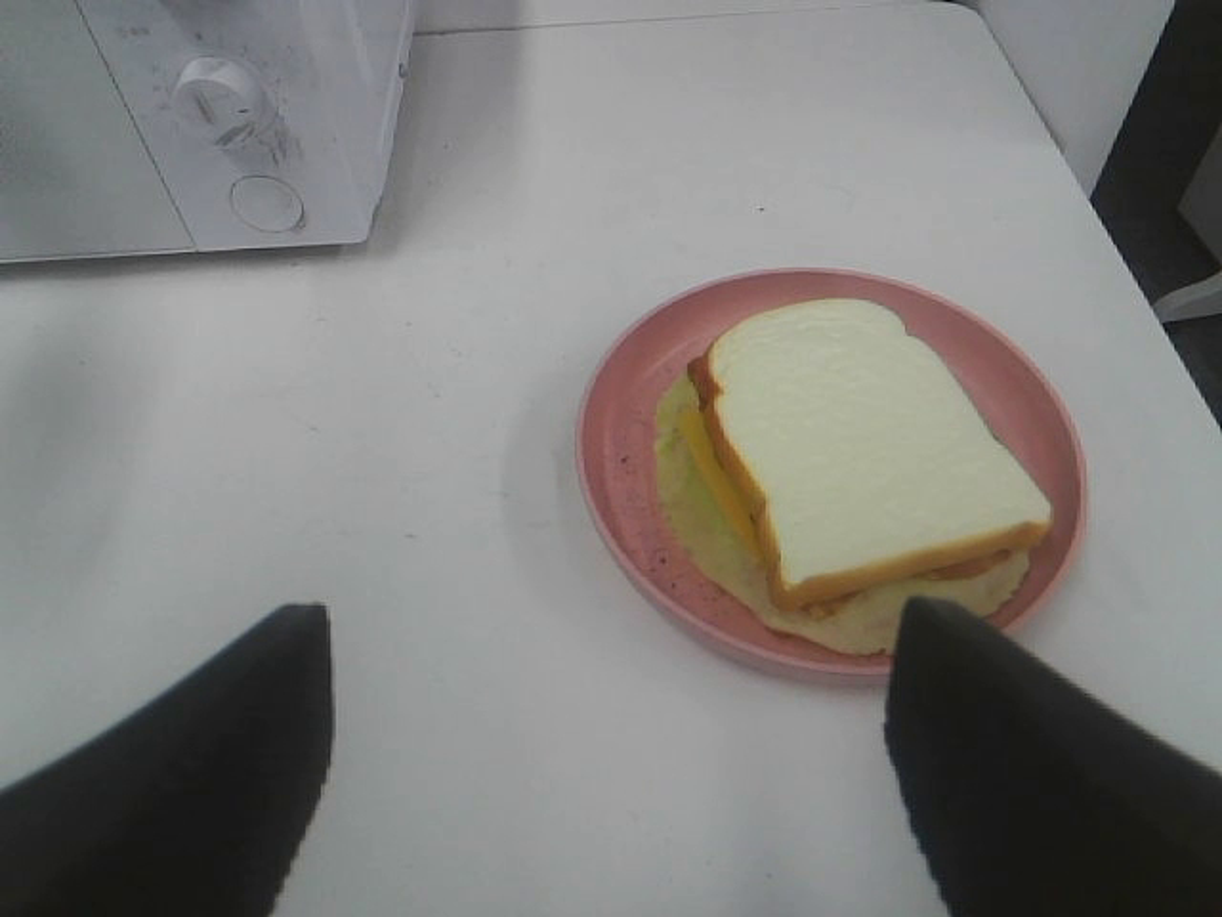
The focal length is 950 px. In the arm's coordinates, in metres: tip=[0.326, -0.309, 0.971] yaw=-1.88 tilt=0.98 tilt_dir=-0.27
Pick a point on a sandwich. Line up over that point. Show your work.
Sandwich: pixel (860, 449)
Going straight down, the gripper lands: below the image
Offset right in the image ≈ 0.093 m
Offset up in the image ≈ 0.162 m
Image right, in the arm's axes = (cos(yaw), sin(yaw)) = (cos(-1.88), sin(-1.88)) = (-0.304, -0.953)
Image up, in the arm's axes = (-sin(yaw), cos(yaw)) = (0.953, -0.304)
Move = offset right * image right + offset up * image up = 0.093 * (-0.304, -0.953) + 0.162 * (0.953, -0.304) = (0.126, -0.138) m
Target = tip + move = (0.326, -0.309) + (0.126, -0.138) = (0.452, -0.447) m
Length of the move = sqrt(0.126^2 + (-0.138)^2) = 0.187 m
Lined up before moving (within 0.02 m)? 0.187 >= 0.02, so no
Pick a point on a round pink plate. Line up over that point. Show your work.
Round pink plate: pixel (621, 449)
Going straight down, the gripper lands: below the image
Offset right in the image ≈ -0.001 m
Offset up in the image ≈ 0.196 m
Image right, in the arm's axes = (cos(yaw), sin(yaw)) = (cos(-1.88), sin(-1.88)) = (-0.304, -0.953)
Image up, in the arm's axes = (-sin(yaw), cos(yaw)) = (0.953, -0.304)
Move = offset right * image right + offset up * image up = -0.001 * (-0.304, -0.953) + 0.196 * (0.953, -0.304) = (0.187, -0.059) m
Target = tip + move = (0.326, -0.309) + (0.187, -0.059) = (0.513, -0.368) m
Length of the move = sqrt(0.187^2 + (-0.059)^2) = 0.196 m
Lined up before moving (within 0.02 m)? 0.196 >= 0.02, so no
